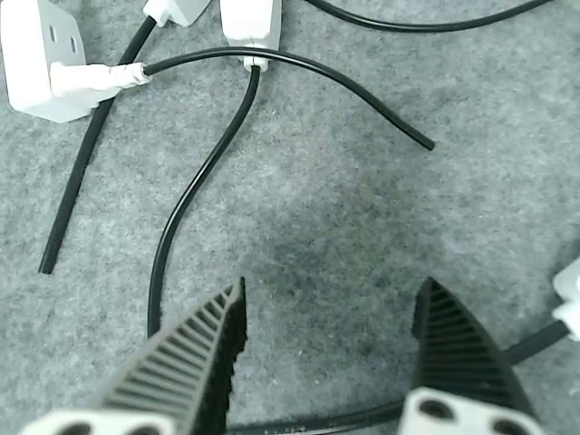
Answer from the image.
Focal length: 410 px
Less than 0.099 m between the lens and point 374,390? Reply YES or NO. NO
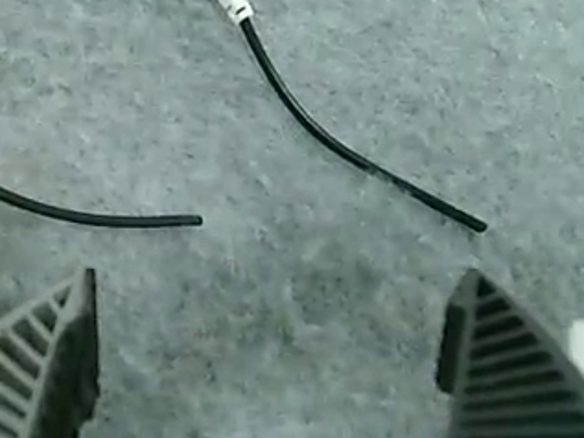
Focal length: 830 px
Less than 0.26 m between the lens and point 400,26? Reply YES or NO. NO
